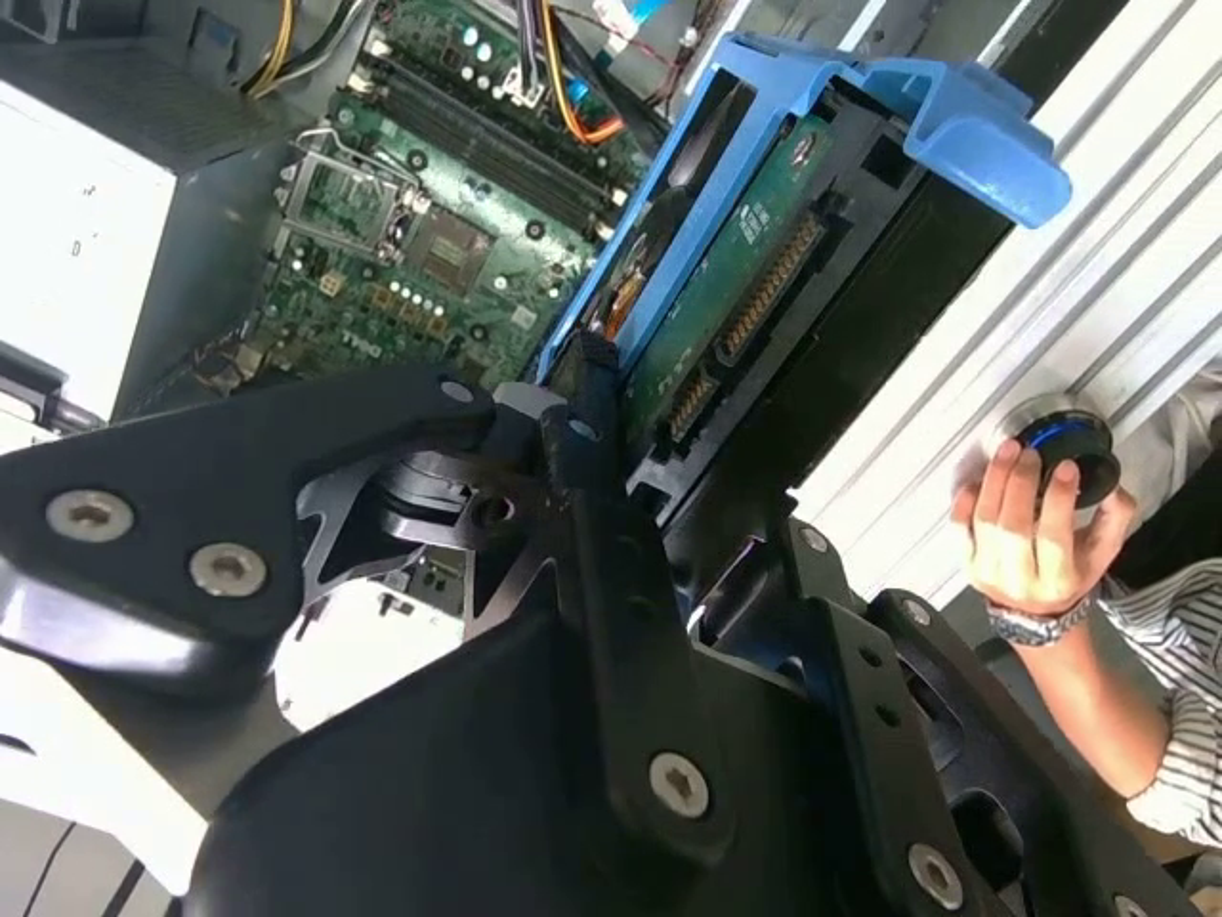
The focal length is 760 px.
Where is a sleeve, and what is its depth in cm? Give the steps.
Position in the image: (1180, 803)
Opposite edges: (1175, 692), (1175, 831)
Size in pixels = 831 − 692 = 139 px
Actual size ≈ 11.9 cm
Depth = focal length × actual size ÷ size in pixels = 760 × 11.9 ÷ 139 = 65.1 cm
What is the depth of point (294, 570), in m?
0.07
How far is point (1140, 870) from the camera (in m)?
0.08
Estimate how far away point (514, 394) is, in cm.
12.5
